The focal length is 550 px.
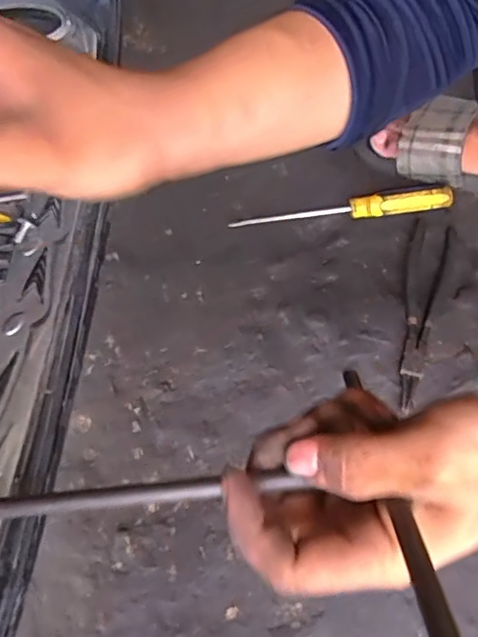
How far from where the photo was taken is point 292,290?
24.10 inches

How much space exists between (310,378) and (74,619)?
1.005 feet

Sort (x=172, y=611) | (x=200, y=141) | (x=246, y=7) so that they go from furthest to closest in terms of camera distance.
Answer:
(x=246, y=7) > (x=172, y=611) > (x=200, y=141)

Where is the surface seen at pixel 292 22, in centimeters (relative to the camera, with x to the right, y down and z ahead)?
(2.8, -15.4, 28.2)

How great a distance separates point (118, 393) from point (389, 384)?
0.280 metres

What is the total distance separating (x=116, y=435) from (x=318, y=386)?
21.1cm

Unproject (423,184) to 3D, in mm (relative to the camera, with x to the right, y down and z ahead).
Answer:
(219, -158, 634)

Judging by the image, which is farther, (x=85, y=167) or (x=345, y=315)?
(x=345, y=315)

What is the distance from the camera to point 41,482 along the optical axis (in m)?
0.256

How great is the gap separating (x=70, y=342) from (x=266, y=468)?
0.419 ft

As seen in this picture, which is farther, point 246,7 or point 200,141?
point 246,7

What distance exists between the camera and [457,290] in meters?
0.589

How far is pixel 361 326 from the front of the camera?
584mm

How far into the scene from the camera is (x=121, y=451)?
552mm

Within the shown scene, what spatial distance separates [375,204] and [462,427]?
45.2 centimetres

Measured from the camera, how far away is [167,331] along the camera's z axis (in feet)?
1.950

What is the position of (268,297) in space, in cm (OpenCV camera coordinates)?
(3.4, -2.4, 60.8)

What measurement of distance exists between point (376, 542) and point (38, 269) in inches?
8.81

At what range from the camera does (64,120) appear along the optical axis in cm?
20.3

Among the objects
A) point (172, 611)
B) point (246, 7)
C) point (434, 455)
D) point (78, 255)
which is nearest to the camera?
point (434, 455)

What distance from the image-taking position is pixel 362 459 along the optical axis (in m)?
0.200

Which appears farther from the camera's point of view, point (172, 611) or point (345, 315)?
point (345, 315)

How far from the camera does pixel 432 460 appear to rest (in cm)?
19.5
